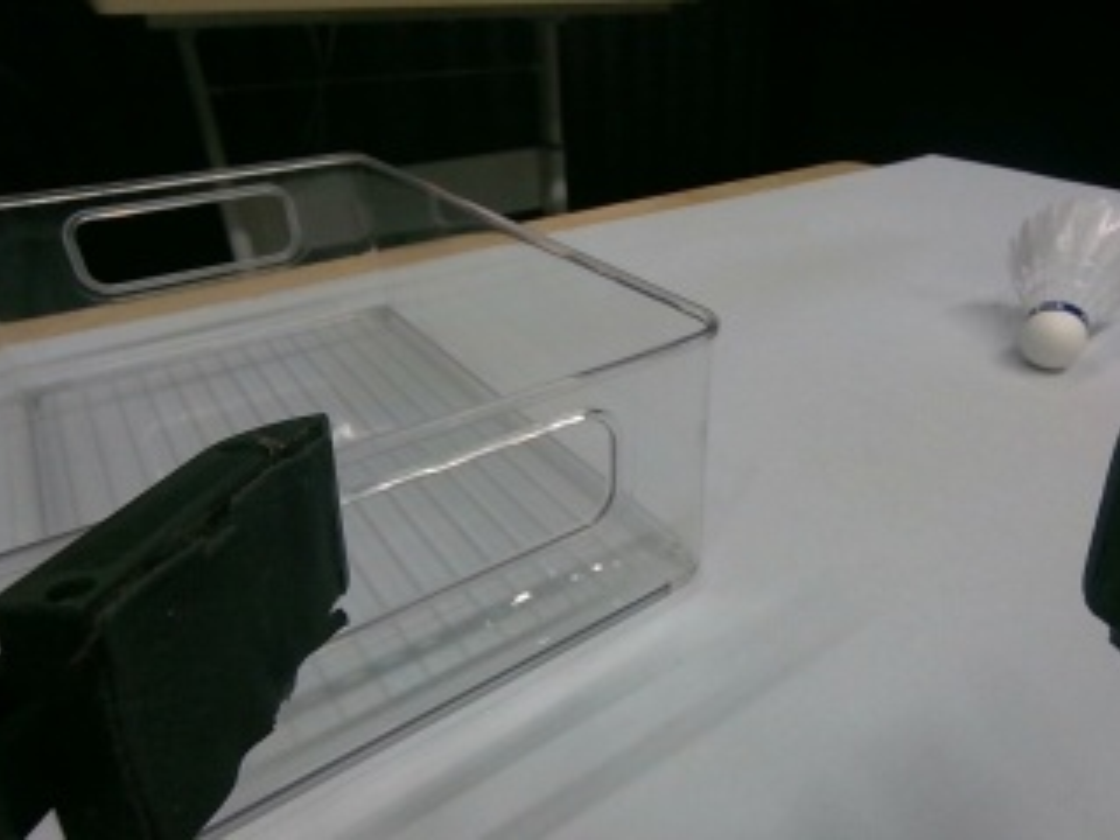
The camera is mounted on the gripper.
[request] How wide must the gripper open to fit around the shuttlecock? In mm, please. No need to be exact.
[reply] 55 mm.
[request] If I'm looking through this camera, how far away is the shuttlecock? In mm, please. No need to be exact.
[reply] 332 mm.
